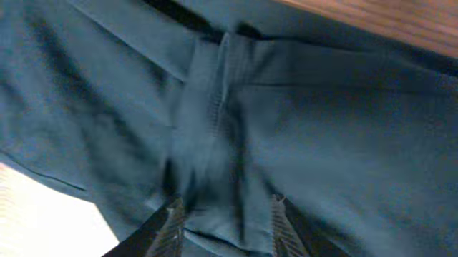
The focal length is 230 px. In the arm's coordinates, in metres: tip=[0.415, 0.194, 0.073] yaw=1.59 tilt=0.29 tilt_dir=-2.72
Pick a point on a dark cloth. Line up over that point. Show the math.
Dark cloth: at (214, 128)
Going straight down, the gripper lands at: (239, 161)
Offset right in the image: about -0.018 m
Offset up in the image: about 0.023 m
Image right, in the arm's axes = (cos(yaw), sin(yaw)) = (cos(1.59), sin(1.59)) = (-0.019, 1.000)
Image up, in the arm's axes = (-sin(yaw), cos(yaw)) = (-1.000, -0.019)
Move = offset right * image right + offset up * image up = -0.018 * (-0.019, 1.000) + 0.023 * (-1.000, -0.019) = (-0.023, -0.018) m
Goal = tip + move = (0.415, 0.194) + (-0.023, -0.018) = (0.392, 0.176) m
Length of the move = sqrt((-0.023)^2 + (-0.018)^2) = 0.029 m
Lined up already (within 0.02 m)? 0.029 >= 0.02, so no
